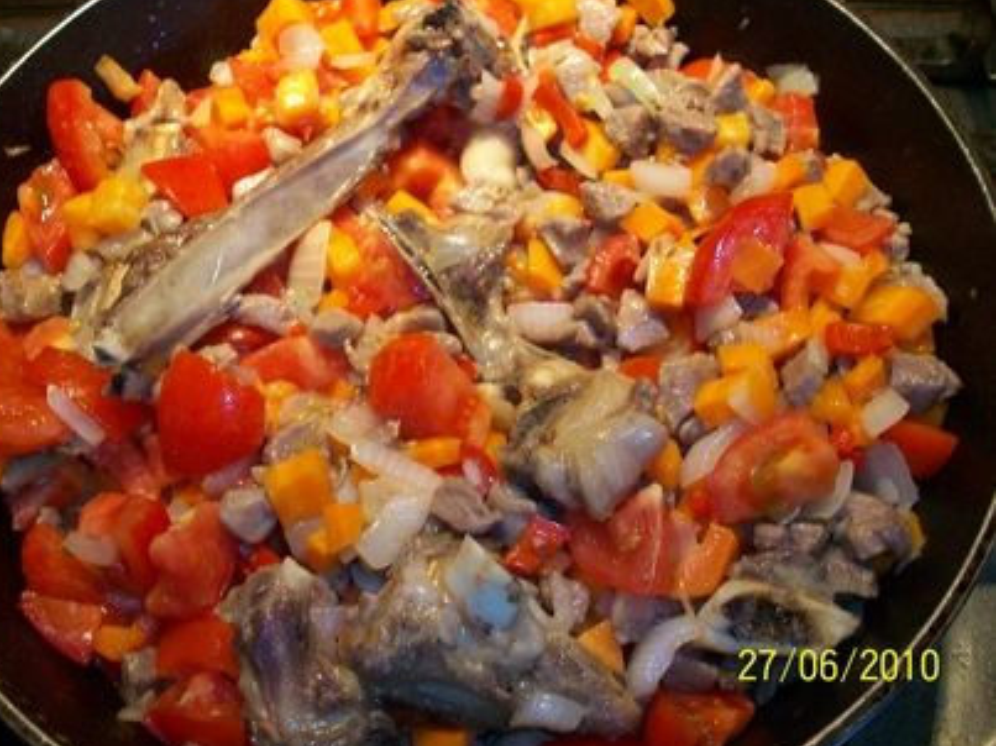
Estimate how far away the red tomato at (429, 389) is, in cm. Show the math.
Opposite edges: (368, 399), (483, 399)
Physical size ~ 3.2 cm
Size in pixels = 483 - 368 = 115 px
Focal length ~ 1090 px
Depth = focal length * physical size / size in pixels = 1090 * 3.2 / 115 = 30.3 cm
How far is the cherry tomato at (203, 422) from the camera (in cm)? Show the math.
Opposite edges: (189, 351), (189, 479)
Physical size ~ 3.5 cm
Size in pixels = 479 - 351 = 128 px
Depth = focal length * physical size / size in pixels = 1090 * 3.5 / 128 = 29.8 cm
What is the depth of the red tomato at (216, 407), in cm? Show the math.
Opposite edges: (190, 351), (190, 479)
Physical size ~ 3.5 cm
Size in pixels = 479 - 351 = 128 px
Depth = focal length * physical size / size in pixels = 1090 * 3.5 / 128 = 29.8 cm
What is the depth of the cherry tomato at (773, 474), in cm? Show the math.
Opposite edges: (709, 502), (834, 448)
Physical size ~ 3.5 cm
Size in pixels = sqrt((834 - 709)**2 + (502 - 448)**2) = 136 px
Depth = focal length * physical size / size in pixels = 1090 * 3.5 / 136 = 28.1 cm
